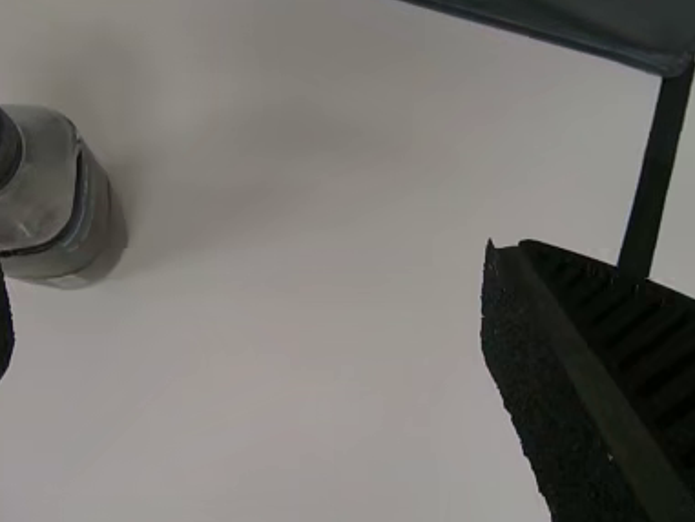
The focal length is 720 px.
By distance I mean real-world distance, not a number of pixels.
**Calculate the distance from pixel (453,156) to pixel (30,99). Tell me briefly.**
About 0.261 meters apart.

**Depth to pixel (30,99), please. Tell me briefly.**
Somewhere near 0.421 meters.

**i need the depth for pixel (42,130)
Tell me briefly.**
0.285 meters, roughly.

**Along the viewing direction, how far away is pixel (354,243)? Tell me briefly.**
That's 0.422 meters.

